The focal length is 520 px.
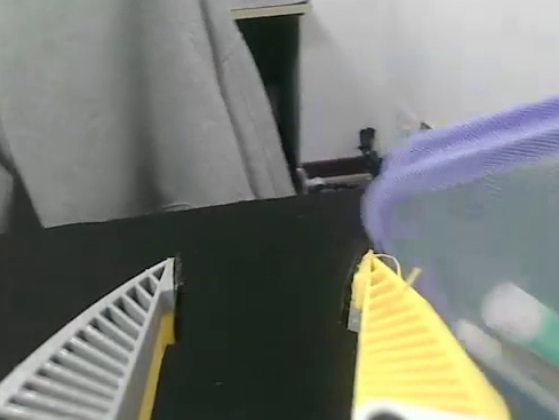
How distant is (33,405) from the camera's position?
0.267 ft

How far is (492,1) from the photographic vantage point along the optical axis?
3.670 feet

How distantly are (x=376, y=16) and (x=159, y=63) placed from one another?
118.4 centimetres

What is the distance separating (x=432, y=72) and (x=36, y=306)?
49.40 inches

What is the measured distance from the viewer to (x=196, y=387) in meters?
0.371

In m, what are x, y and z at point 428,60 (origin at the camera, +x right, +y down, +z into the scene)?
(0.403, -0.408, 1.434)

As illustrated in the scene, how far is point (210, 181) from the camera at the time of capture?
26.94 inches

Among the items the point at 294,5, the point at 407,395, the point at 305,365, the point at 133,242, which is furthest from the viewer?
the point at 294,5

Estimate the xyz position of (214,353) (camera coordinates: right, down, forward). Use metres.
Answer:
(-0.050, 0.108, 0.398)

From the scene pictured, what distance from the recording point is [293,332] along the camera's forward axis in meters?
0.414

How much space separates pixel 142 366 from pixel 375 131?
5.895ft

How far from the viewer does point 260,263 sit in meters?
0.488

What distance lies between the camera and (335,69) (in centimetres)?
173.7

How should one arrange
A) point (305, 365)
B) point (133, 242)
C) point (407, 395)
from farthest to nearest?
point (133, 242), point (305, 365), point (407, 395)

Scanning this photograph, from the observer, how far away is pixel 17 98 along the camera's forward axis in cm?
59.5

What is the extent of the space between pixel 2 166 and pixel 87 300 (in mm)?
293

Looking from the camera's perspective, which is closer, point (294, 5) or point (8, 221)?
point (8, 221)

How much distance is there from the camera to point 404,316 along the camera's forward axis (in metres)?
0.109

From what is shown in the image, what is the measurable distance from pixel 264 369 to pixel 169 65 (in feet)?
1.309

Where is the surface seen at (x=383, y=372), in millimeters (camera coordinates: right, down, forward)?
(18, 28, 93)

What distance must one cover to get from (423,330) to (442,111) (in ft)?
4.694

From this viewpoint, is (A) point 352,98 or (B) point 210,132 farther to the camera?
(A) point 352,98

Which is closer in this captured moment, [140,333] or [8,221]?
[140,333]
